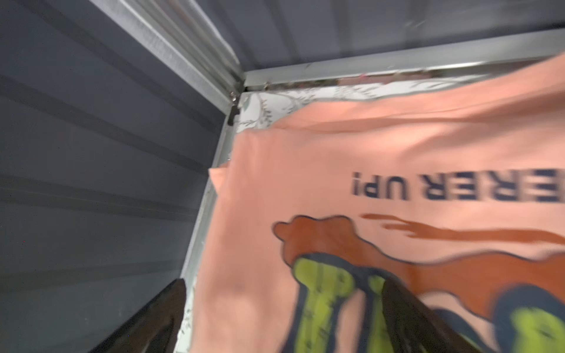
Input: Has point (209,116) got more than 50 cm of space between it and the camera? (Y/N)
Output: N
Input: How far is point (271,33) located from point (209,116) in cm?
Output: 12.6
Input: Distance of point (430,336) from the lens in cm?
Output: 6.4
Input: Farther one, point (469,319) or point (222,315)?
Output: point (222,315)
